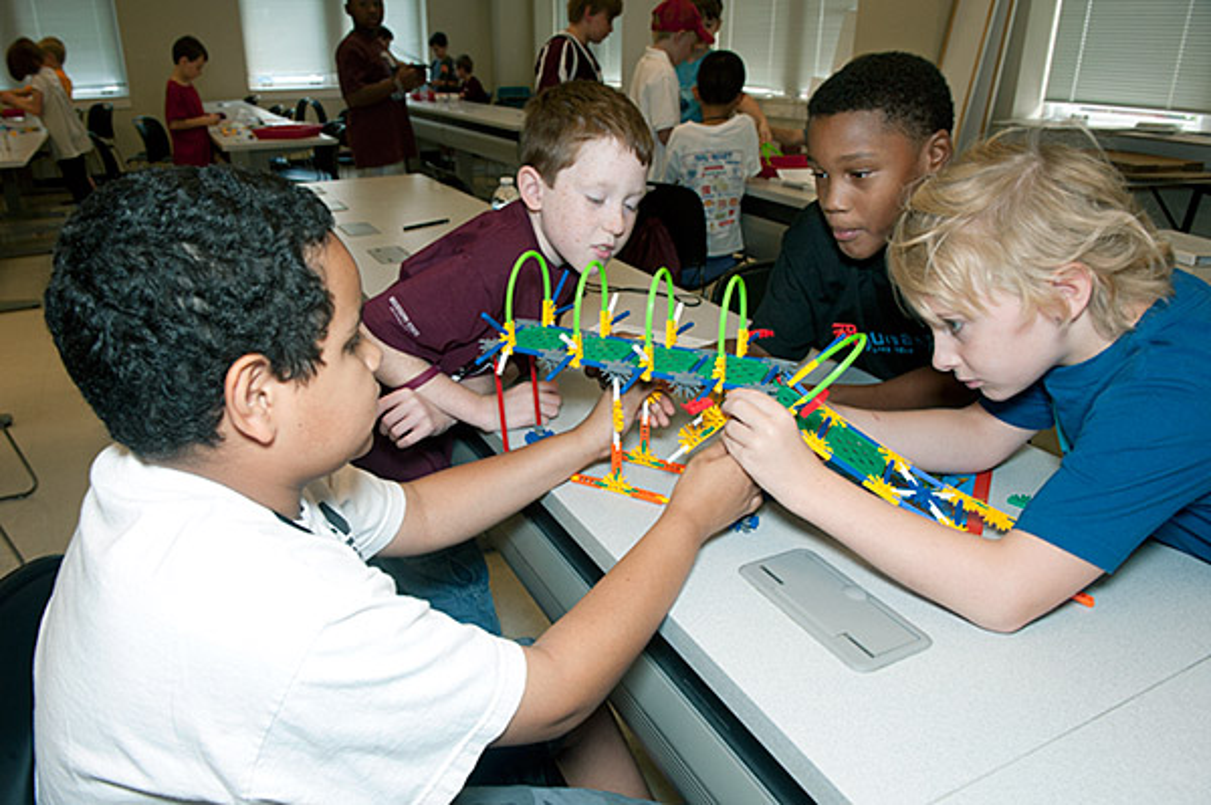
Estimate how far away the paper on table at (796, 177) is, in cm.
373.7
